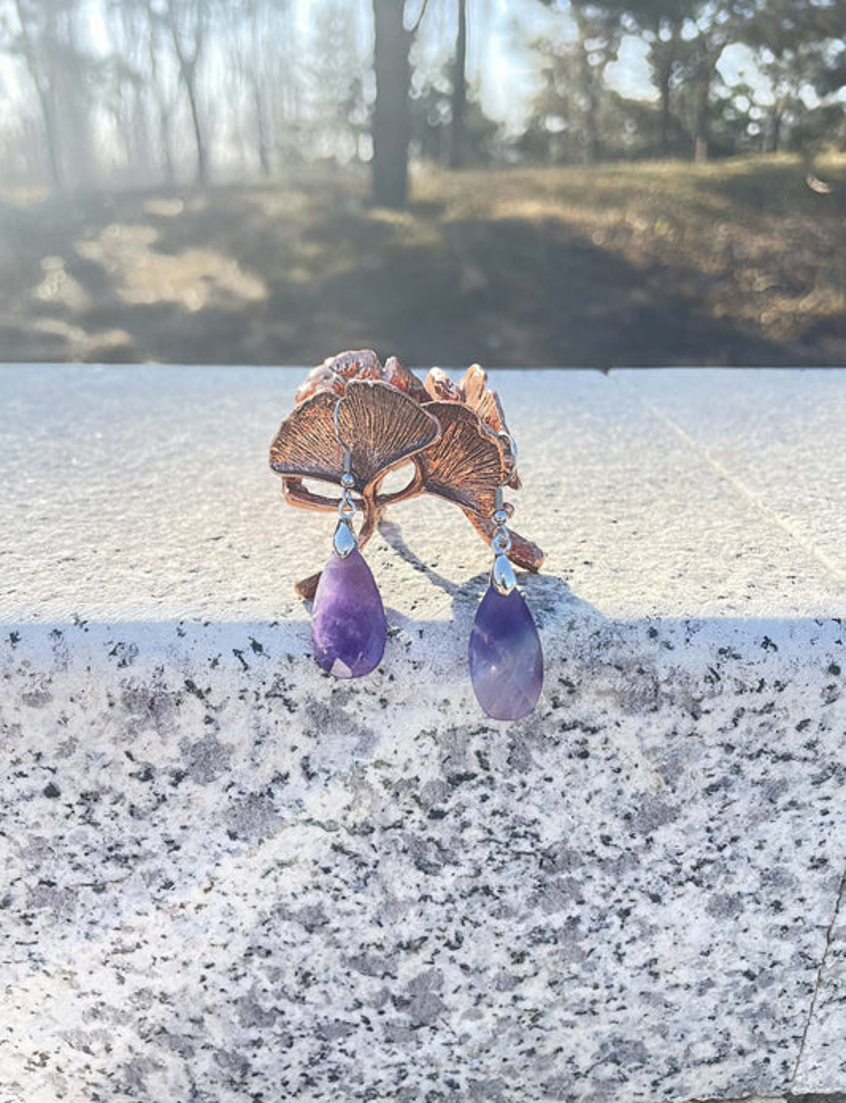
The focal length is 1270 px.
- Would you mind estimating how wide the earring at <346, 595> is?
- 1.1 cm
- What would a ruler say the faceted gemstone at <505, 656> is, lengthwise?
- 2.2 cm
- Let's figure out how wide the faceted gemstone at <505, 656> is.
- 1.2 cm
